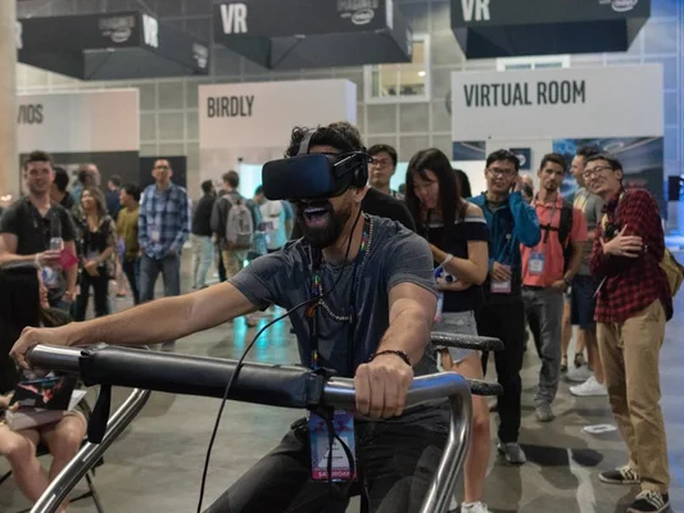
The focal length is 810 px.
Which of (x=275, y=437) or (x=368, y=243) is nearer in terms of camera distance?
(x=368, y=243)

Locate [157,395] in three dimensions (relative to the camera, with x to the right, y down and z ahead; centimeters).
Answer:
(-130, 98, 567)

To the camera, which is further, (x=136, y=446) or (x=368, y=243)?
(x=136, y=446)

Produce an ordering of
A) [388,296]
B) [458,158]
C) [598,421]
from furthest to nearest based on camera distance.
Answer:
[458,158] → [598,421] → [388,296]

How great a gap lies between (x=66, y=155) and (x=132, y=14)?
2.48 metres

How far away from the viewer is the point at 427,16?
21.2 m

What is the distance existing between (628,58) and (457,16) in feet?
37.8

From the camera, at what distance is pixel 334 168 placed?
1.72 meters

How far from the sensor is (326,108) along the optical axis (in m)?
10.7

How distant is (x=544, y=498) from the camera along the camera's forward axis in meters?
3.69

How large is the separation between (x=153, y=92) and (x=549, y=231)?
19776 mm

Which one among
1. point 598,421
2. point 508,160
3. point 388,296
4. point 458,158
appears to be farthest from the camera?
point 458,158

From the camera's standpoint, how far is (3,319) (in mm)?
3423

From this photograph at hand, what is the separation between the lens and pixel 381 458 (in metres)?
1.77

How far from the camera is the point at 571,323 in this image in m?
5.97

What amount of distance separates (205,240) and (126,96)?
94.3 inches

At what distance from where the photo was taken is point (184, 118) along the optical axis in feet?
75.3

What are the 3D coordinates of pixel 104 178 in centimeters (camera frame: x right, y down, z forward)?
(-353, -115, 1198)

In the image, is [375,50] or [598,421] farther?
[375,50]

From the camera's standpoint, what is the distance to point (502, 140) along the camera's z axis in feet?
32.0

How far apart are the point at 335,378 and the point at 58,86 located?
24783 mm

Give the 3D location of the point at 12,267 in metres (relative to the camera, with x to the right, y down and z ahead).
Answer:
(-1.44, 0.05, 3.52)

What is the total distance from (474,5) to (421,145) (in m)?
11.0
